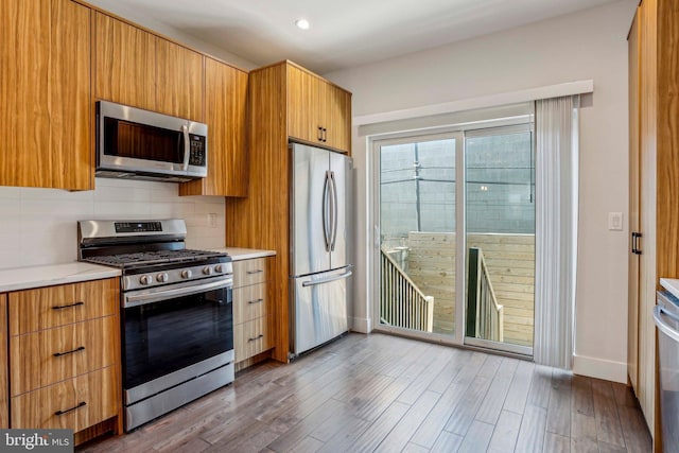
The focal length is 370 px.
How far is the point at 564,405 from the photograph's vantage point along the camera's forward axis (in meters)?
2.27

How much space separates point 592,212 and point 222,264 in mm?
2658

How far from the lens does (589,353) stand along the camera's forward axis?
2.69m

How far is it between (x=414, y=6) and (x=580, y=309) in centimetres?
251

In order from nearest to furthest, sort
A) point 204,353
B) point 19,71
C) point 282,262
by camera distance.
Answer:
1. point 19,71
2. point 204,353
3. point 282,262

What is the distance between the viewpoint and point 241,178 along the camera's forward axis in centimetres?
308

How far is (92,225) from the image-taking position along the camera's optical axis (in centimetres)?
241

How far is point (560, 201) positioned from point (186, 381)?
2.86 m

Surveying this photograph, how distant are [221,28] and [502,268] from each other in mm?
3046

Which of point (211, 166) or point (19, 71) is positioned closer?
point (19, 71)

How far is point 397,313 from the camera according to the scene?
372cm

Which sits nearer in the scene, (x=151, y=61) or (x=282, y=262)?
(x=151, y=61)

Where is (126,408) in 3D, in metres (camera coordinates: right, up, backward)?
(-1.15, -0.99, -2.01)

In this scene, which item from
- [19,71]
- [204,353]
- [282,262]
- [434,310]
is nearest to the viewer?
[19,71]

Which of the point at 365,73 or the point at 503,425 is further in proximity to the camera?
the point at 365,73

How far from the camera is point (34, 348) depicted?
1.69 metres

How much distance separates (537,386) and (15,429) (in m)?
2.93

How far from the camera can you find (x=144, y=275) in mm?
2088

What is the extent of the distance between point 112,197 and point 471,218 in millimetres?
2837

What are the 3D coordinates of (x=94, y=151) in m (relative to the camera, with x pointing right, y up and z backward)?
(-1.44, 0.44, -2.18)

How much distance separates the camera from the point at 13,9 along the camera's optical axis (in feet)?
6.02

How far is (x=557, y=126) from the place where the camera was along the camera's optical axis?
271 cm

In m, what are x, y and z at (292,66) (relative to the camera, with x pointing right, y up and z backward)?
(-0.38, 1.29, -2.98)
